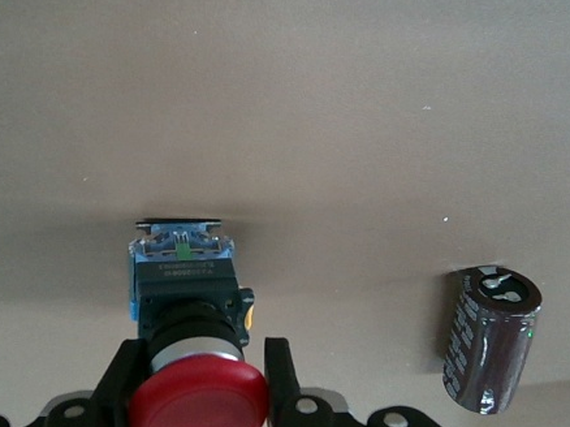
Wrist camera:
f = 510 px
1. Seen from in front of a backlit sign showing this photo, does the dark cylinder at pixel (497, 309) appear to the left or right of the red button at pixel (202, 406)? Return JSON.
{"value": "right"}
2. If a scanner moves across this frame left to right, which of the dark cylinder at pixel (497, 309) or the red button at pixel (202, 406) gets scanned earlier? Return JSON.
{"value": "the red button"}
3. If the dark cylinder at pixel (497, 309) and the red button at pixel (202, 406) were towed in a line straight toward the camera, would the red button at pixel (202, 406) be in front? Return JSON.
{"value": "yes"}
